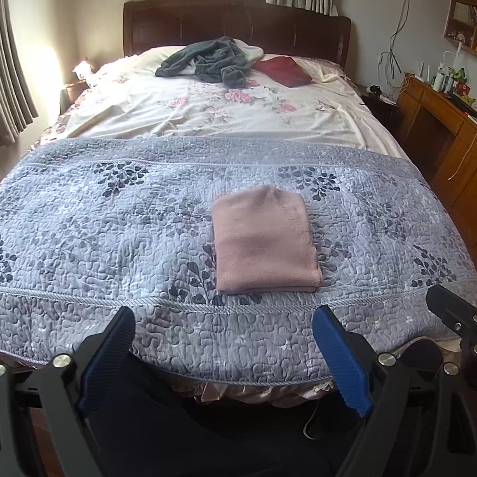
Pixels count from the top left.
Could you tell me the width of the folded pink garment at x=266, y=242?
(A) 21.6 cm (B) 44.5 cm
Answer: A
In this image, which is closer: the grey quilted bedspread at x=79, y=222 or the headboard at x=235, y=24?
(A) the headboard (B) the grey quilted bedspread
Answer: B
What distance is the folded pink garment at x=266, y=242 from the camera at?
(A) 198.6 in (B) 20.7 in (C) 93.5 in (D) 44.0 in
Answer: B
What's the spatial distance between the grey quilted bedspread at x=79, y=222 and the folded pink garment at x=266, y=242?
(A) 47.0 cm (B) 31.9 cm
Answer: A
